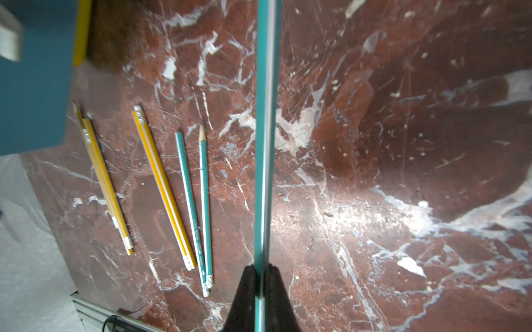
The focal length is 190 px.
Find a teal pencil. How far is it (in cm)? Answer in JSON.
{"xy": [180, 141], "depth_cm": 19.0}
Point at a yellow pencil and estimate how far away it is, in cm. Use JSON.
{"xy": [87, 133], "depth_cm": 26.5}
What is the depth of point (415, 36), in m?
0.10
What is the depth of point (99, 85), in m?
0.23
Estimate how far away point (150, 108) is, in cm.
20.5
